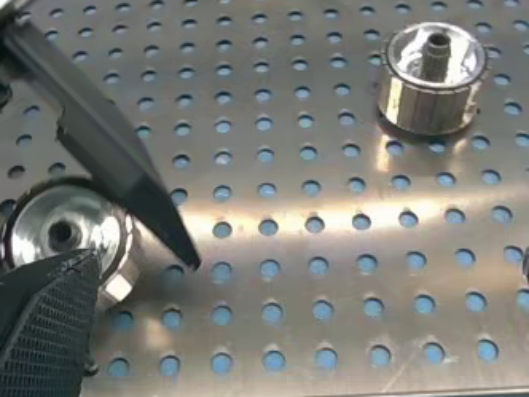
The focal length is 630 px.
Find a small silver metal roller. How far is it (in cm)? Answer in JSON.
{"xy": [62, 214], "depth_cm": 19.0}
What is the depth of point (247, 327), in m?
0.199
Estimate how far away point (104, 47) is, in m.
0.283
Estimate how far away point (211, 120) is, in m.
0.255
